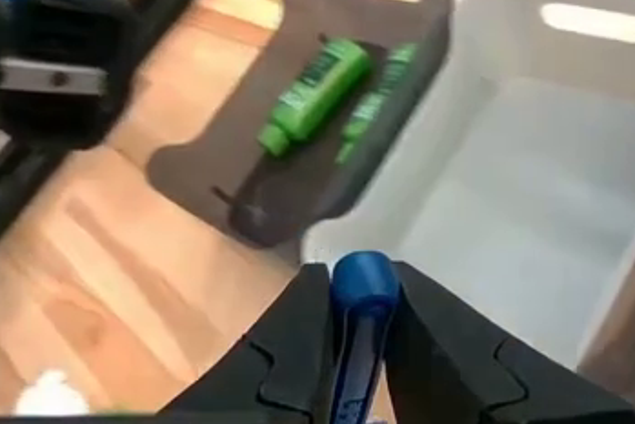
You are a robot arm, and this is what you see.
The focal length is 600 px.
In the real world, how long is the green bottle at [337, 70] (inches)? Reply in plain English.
Measured along its longest side, the green bottle at [337, 70] is about 3.9 inches.
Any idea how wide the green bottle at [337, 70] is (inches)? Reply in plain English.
In reality, the green bottle at [337, 70] is 1.3 inches wide.
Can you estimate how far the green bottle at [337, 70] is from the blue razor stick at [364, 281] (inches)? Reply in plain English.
The 3D distance between the blue razor stick at [364, 281] and the green bottle at [337, 70] comes to 13.5 inches.
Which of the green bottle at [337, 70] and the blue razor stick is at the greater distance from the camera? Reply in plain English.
Comparing the blue razor stick and the green bottle at [337, 70], the more distant object is the green bottle.
